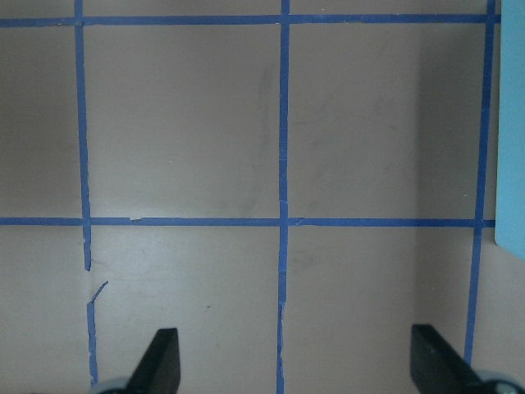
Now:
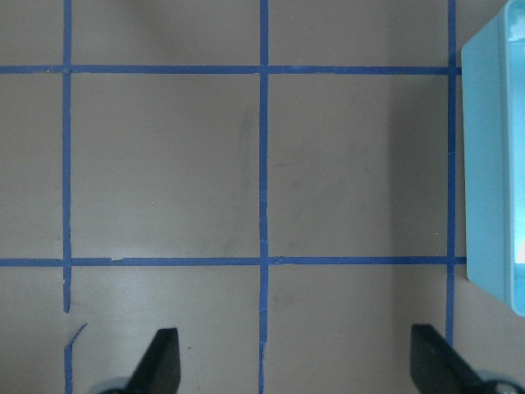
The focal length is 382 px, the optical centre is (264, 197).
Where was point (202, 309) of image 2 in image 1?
[221, 269]
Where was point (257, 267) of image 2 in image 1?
[277, 228]
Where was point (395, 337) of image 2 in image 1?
[417, 300]
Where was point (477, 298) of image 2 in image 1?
[504, 262]
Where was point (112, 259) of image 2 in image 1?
[131, 219]
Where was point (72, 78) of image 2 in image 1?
[85, 31]
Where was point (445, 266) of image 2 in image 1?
[471, 229]
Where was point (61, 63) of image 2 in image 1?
[72, 15]
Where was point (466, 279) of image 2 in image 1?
[493, 243]
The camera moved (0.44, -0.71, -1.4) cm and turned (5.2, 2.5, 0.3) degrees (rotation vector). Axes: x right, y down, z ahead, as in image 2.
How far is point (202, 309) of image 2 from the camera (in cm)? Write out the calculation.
In image 1: (221, 269)
Lens distortion: small
Without the rotation = (221, 269) rotated by (-5.2, -2.5, -0.3) degrees = (203, 306)
Shift in y = 306 − 309 = -3 px, too small to triangulate
Depth by eye ≈ 48.4 cm
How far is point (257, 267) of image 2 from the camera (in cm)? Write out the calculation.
In image 1: (277, 228)
Lens distortion: small
Without the rotation = (277, 228) rotated by (-5.2, -2.5, -0.3) degrees = (261, 263)
Shift in x = 261 − 257 = 4 px, too small to triangulate
Depth by eye ≈ 48.4 cm
